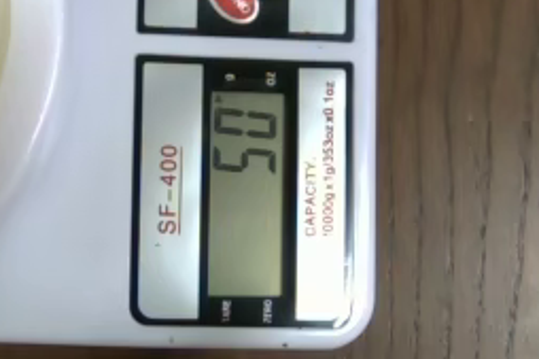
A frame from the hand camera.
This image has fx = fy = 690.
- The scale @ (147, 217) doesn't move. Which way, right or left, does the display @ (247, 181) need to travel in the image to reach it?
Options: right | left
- left
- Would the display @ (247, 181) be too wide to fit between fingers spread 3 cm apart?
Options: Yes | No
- No
